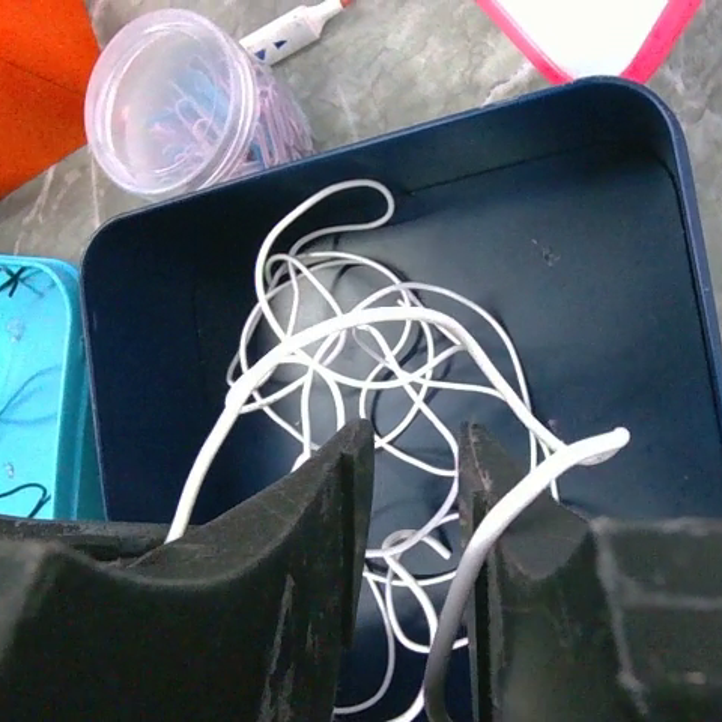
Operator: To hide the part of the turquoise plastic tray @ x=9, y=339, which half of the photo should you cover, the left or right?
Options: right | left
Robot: left
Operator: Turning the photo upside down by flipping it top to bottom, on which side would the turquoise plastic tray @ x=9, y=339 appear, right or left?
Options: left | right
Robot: left
